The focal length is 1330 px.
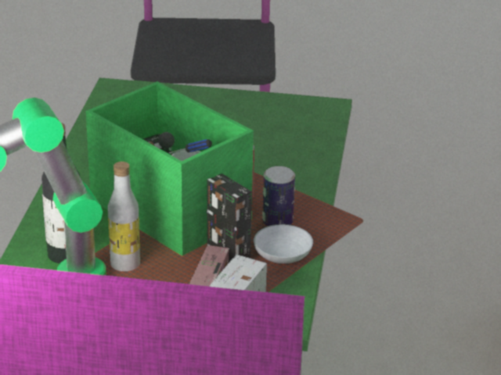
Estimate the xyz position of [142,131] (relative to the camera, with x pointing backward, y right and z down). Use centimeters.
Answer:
(-293.7, -23.9, -12.4)

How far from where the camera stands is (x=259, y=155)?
3.09 metres

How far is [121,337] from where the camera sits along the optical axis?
88.27 inches

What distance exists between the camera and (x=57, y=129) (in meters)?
2.41

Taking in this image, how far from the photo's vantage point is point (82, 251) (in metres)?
2.58

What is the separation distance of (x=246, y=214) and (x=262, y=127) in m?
0.59

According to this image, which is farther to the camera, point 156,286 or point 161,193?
point 161,193

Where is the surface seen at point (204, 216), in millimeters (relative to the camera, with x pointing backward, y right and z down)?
(-2738, -94, 59)

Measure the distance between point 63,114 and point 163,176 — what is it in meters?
2.11

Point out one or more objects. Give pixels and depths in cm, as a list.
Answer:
- box (229,216): 265.4 cm
- bowl (282,243): 277.5 cm

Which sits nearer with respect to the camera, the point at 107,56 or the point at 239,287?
the point at 239,287

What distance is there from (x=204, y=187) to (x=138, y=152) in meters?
0.15

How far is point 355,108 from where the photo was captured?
4.79 metres

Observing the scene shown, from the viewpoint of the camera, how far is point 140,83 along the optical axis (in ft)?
11.12

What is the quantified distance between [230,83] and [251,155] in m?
1.25

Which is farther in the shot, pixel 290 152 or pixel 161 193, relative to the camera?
pixel 290 152

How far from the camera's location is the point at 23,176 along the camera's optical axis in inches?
171.56

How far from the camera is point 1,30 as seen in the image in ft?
17.38
